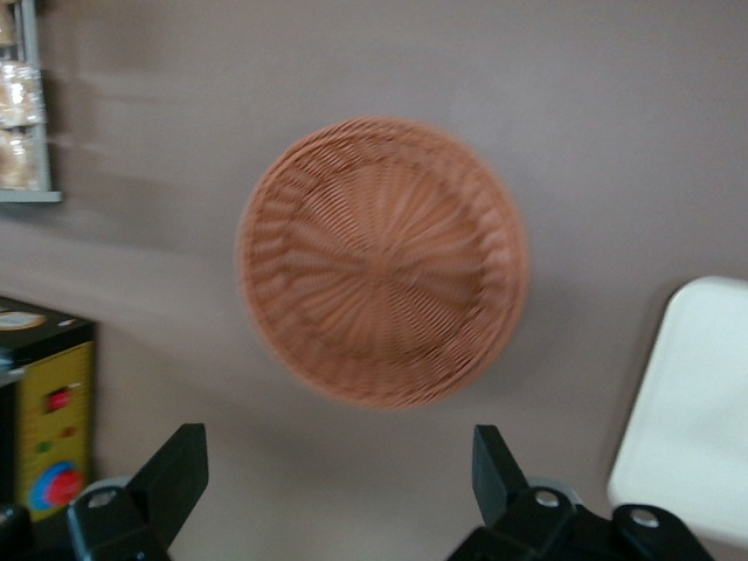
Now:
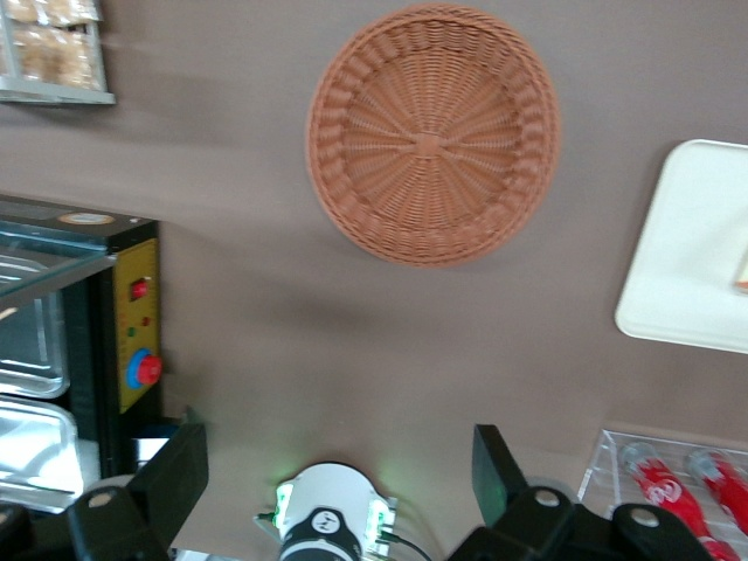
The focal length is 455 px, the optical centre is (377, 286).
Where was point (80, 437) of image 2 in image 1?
out of view
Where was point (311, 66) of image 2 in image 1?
[256, 173]
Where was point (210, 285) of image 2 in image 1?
[147, 395]
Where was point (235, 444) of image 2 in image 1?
out of view
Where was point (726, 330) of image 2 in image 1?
out of view
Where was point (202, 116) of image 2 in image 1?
[145, 218]
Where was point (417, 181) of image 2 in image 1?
[367, 304]
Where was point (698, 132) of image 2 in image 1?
[710, 269]
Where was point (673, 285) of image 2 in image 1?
[686, 452]
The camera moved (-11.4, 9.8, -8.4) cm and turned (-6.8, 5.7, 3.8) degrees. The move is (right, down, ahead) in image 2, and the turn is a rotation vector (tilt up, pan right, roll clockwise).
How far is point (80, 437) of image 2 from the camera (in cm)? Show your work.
Match in image 1: out of view, so can't triangulate
Estimated depth ≈ 61.8 cm
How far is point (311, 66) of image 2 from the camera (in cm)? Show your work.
Match in image 1: (256, 173)
Lens distortion: small
Corrected for the turn = (256, 173) rotated by (6.8, -5.7, -3.8) degrees = (191, 119)
Shift in x = 191 - 311 = -120 px
Pixels from centre = 191 - 377 = -186 px
Depth = (focal length · move right - pixels from centre · move ahead) / shift = (455 · (-11.4) - (-186) · (-8.4)) / (-120) = (-5187 - 1562.4) / (-120) = -6749.4 / (-120) = 56.2 cm
